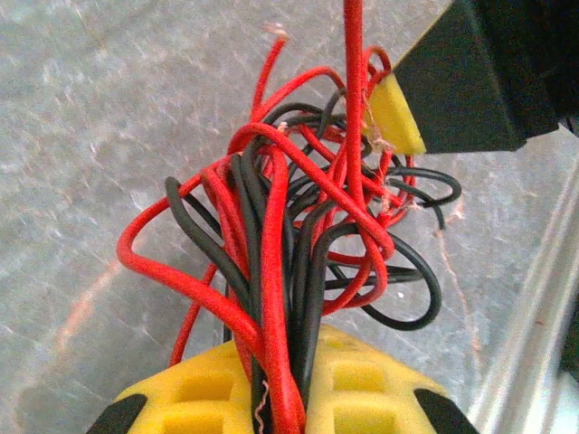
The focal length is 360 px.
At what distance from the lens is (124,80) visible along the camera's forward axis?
7.42 inches

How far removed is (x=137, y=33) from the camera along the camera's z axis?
0.203 m

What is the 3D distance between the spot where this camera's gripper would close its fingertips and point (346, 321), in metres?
0.106

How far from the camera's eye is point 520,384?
0.760 feet

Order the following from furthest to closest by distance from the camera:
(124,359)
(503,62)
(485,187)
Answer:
1. (485,187)
2. (124,359)
3. (503,62)

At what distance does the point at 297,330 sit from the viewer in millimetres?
63

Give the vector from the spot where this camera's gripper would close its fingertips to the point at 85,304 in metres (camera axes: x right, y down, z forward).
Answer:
(-0.082, 0.000, 0.049)

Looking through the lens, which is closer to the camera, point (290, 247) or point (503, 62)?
point (290, 247)

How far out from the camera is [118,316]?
0.146m

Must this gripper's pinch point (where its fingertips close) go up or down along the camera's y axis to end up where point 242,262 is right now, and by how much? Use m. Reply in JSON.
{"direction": "up", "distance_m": 0.026}

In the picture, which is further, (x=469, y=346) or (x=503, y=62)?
(x=469, y=346)

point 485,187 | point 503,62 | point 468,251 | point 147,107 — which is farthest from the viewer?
point 485,187

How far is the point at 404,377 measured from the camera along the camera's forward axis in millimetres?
68

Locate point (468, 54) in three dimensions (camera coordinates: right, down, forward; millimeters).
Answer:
(61, -54, 117)

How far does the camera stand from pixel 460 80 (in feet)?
0.400

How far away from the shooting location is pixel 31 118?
16.0 centimetres

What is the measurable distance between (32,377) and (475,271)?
0.854 feet

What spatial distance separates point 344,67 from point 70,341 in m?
0.253

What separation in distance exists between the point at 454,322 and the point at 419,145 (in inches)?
5.44

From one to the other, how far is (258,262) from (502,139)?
4.34 inches

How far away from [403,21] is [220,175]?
34.9cm

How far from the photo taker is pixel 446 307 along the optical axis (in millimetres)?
228

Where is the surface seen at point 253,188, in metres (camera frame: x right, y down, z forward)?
(-0.007, -0.006, 0.075)

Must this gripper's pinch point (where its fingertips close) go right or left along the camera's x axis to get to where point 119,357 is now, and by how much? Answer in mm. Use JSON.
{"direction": "left", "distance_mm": 67}

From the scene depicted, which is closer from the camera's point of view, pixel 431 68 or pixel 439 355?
pixel 431 68

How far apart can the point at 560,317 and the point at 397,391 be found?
0.294 metres

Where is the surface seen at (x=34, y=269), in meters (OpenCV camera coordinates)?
(-0.099, 0.021, 0.139)
